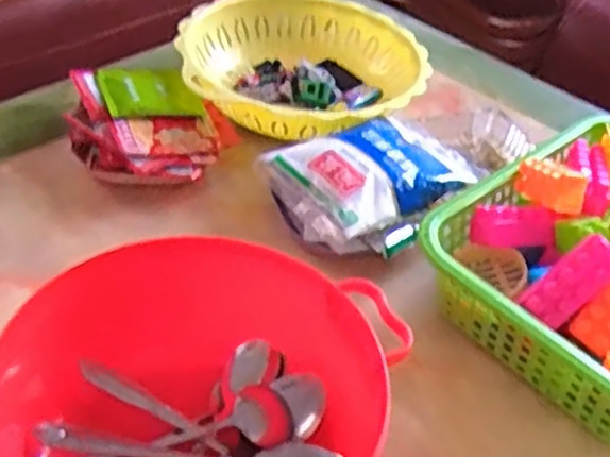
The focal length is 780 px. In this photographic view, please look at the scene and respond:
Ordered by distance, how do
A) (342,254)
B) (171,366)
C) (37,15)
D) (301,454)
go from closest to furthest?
(301,454), (171,366), (342,254), (37,15)

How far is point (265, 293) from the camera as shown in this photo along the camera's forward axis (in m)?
0.522

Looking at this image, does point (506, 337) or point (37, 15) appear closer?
point (506, 337)

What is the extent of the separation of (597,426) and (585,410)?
1.3 cm

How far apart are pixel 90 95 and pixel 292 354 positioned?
317 millimetres

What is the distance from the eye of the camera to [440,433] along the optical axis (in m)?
0.529

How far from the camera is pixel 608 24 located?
1.284m

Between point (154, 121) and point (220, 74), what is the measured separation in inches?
5.66

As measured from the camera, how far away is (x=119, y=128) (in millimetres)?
669

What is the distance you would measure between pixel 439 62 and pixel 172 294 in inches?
22.39

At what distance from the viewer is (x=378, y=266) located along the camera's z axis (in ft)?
2.091

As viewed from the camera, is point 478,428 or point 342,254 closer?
point 478,428

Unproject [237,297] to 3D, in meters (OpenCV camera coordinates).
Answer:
(-0.045, 0.045, 0.523)

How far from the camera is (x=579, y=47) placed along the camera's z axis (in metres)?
1.306

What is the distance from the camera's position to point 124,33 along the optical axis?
4.139 feet

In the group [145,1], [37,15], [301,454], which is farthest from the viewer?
[145,1]

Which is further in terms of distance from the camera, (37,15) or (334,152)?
(37,15)

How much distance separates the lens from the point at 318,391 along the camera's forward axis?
0.498 meters

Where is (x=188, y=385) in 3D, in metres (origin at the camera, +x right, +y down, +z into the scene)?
(-0.080, 0.107, 0.545)

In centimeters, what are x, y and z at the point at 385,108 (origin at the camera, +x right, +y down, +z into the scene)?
(7.4, -11.0, 71.4)

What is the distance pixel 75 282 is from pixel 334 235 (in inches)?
8.23

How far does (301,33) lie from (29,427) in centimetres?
56.0

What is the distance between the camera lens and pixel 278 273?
51.3cm
